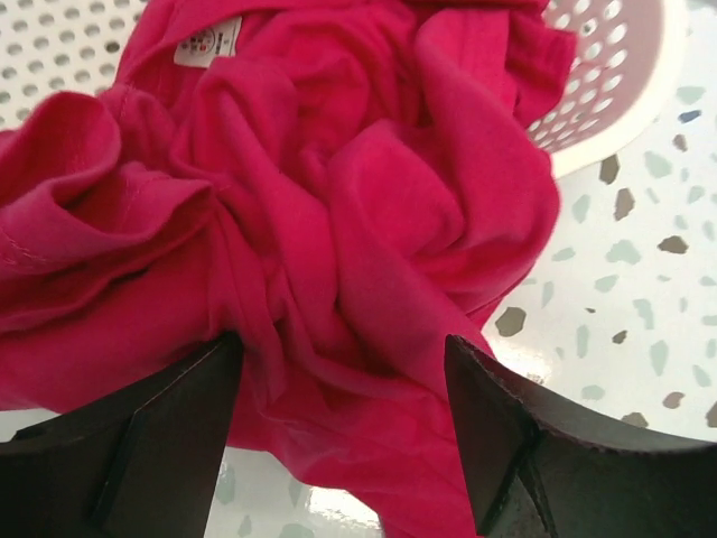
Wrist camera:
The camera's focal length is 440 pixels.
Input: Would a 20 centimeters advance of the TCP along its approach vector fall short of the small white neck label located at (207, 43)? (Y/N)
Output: N
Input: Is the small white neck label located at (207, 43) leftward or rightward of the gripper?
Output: left
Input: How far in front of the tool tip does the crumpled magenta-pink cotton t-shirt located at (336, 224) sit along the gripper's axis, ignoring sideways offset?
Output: 0.017 meters
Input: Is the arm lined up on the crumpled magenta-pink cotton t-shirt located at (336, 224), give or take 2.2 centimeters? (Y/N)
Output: N
